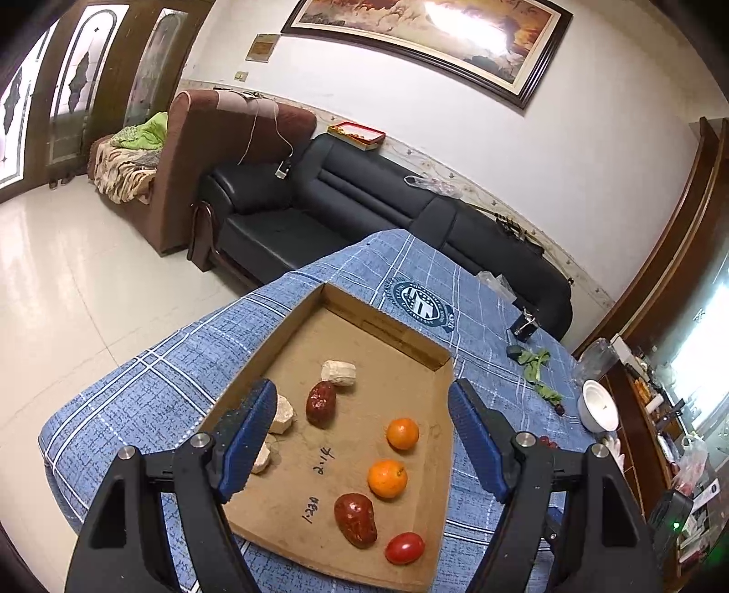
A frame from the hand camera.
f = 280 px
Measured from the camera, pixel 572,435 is 40.5 cm away.
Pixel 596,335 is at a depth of 118.6 cm.
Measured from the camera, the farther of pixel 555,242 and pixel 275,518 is pixel 555,242.
